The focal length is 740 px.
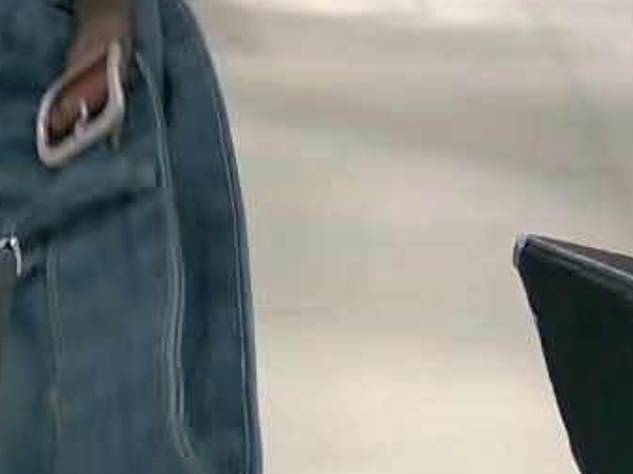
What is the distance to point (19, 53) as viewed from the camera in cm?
29.6

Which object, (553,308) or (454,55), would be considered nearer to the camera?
(553,308)

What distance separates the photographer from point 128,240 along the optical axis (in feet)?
0.716

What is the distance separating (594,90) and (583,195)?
6.6 centimetres

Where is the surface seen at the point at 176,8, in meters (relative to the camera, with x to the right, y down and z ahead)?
(-0.056, -0.092, 0.290)

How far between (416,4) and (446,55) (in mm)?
42

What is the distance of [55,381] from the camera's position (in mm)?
191

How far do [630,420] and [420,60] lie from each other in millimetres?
269

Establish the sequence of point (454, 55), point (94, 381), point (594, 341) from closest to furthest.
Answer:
1. point (594, 341)
2. point (94, 381)
3. point (454, 55)

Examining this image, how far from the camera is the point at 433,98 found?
1.037 feet

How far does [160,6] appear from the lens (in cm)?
28.9

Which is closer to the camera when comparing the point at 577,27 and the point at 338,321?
the point at 338,321

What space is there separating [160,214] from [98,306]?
34 mm

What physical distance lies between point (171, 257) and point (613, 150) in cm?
18.3

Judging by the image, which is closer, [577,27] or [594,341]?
[594,341]

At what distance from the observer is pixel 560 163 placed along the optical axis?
29.3 cm

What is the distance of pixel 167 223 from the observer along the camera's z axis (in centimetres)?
22.0

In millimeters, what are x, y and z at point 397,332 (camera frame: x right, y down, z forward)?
(24, 29, 231)

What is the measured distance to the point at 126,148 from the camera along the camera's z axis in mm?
240

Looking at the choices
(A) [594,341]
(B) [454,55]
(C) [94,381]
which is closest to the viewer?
(A) [594,341]

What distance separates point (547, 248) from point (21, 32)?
27.1cm

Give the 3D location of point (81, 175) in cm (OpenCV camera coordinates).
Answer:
(-7.8, -2.1, 23.5)

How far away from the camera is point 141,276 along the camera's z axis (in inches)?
8.26
